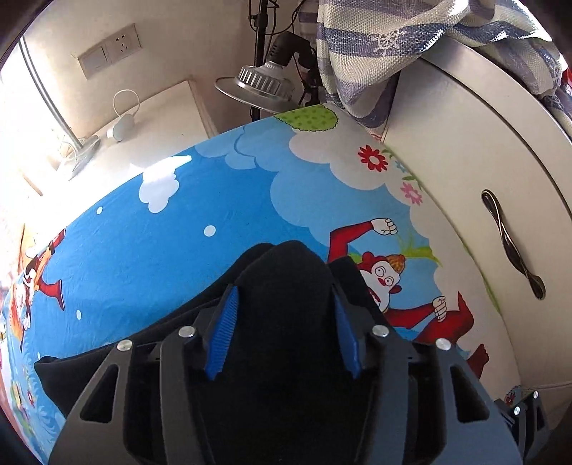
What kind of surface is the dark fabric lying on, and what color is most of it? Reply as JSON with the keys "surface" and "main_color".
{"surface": "cartoon-print sheet", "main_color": "blue"}

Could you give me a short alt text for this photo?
A gripper reaches toward a bunched black cloth on a colorful cartoon-print sheet.

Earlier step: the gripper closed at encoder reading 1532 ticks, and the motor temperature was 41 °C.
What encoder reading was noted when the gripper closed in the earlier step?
1532 ticks

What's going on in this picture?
A gripper with two blue-tipped fingers is at a piece of black fabric on a bright printed sheet, with white furniture and a checked cloth nearby.

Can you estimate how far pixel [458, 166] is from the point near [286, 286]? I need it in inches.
8.9 inches.

